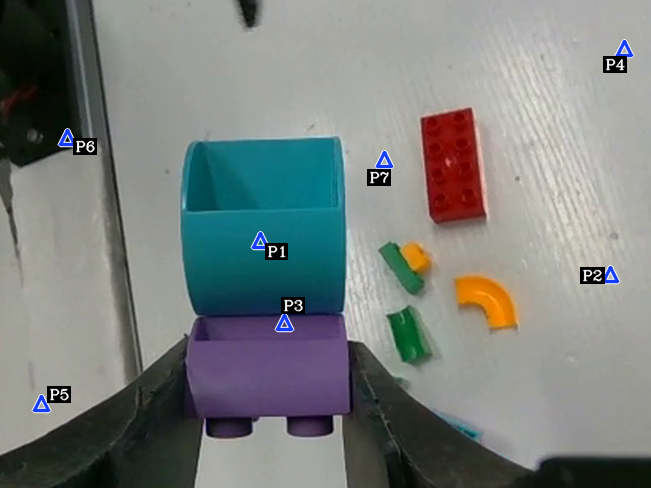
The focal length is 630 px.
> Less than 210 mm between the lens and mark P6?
Nope.
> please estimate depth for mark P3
About 128 mm.
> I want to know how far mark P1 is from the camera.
About 118 mm.
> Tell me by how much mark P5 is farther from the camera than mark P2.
About 110 mm.
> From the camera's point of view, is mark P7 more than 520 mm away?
Nope.
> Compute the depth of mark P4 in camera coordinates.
About 377 mm.
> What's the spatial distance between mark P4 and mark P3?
About 336 mm.
